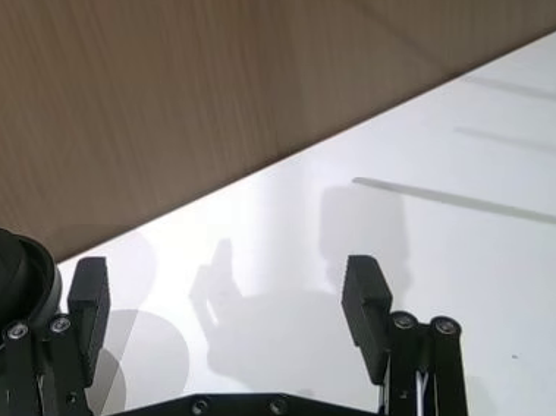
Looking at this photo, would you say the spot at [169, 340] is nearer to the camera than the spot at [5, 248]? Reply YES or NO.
NO

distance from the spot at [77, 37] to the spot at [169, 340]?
18.6 cm

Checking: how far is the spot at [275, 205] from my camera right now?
40.6 cm

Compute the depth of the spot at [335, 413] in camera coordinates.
13.1 cm

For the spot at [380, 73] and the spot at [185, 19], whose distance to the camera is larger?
the spot at [380, 73]

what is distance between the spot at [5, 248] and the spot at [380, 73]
34.3 cm

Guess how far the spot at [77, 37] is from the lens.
32.9 cm

